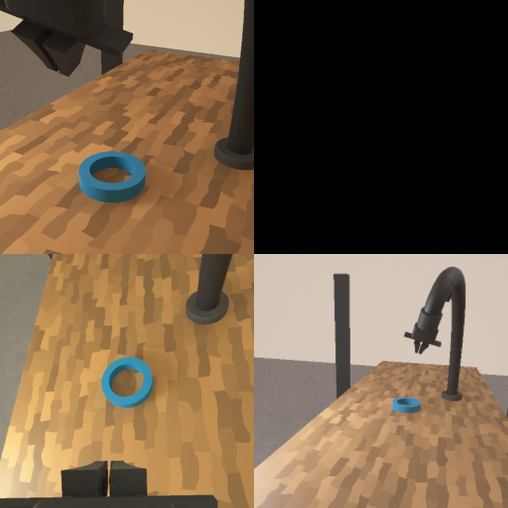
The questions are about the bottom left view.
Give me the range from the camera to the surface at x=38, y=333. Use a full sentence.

From where the picture was taken, the surface at x=38, y=333 is about 0.579m away.

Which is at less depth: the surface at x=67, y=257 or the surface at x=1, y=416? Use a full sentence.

Of the surface at x=67, y=257 and the surface at x=1, y=416, the camera is closer to the surface at x=67, y=257.

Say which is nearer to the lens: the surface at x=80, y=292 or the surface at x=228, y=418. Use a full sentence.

Between the surface at x=80, y=292 and the surface at x=228, y=418, the one more in the foreground is the surface at x=228, y=418.

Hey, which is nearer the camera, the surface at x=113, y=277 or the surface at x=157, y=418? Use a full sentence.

In the comparison between the surface at x=113, y=277 and the surface at x=157, y=418, the closer to the camera is the surface at x=157, y=418.

